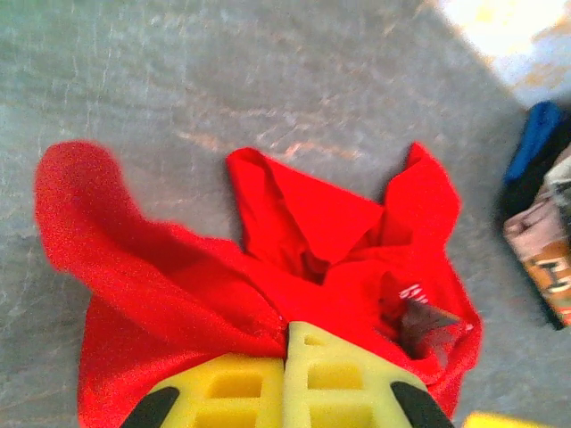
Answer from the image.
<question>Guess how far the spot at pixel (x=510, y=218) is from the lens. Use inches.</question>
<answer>~17.9 in.</answer>
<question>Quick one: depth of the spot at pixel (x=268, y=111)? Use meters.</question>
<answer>~0.297 m.</answer>
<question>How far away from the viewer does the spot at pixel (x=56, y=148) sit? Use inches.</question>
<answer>~8.4 in.</answer>
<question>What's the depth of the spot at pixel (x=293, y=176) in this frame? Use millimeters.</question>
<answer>~285 mm.</answer>
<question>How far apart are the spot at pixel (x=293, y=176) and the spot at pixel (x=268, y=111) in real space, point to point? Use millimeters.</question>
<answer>~61 mm.</answer>
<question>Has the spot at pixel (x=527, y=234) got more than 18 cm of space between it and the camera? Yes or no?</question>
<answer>Yes.</answer>
